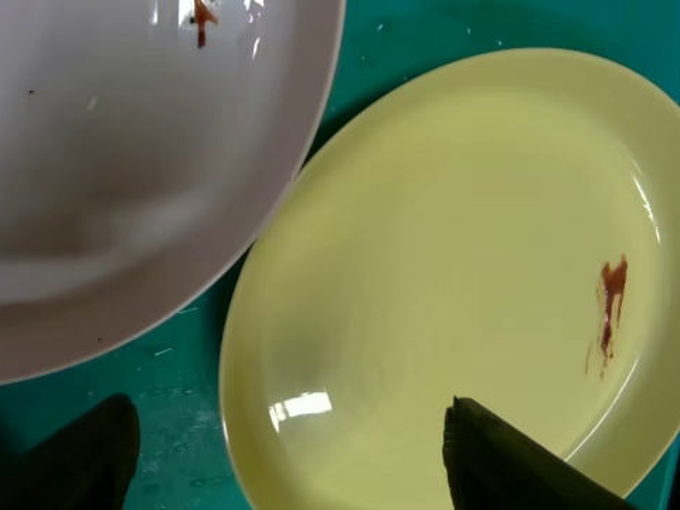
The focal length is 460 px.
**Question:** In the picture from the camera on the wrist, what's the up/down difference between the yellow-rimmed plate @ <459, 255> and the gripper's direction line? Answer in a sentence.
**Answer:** Jog 0.4 centimetres up.

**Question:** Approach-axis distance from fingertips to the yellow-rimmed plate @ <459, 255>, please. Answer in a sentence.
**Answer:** It's 7.0 centimetres.

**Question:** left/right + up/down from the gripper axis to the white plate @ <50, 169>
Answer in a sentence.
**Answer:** The gripper should go 6.3 centimetres left and 4.0 centimetres up.

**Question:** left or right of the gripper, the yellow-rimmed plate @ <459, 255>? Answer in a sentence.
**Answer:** For the yellow-rimmed plate @ <459, 255>, it's right.

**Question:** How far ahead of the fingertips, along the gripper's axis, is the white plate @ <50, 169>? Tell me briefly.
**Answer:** 4.7 centimetres ahead.

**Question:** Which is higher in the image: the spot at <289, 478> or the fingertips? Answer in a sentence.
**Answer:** In the image, the fingertips appear higher than the spot at <289, 478>.

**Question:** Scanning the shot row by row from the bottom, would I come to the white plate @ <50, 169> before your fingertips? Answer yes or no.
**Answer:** No.

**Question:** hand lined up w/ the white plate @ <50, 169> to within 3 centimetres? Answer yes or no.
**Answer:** No

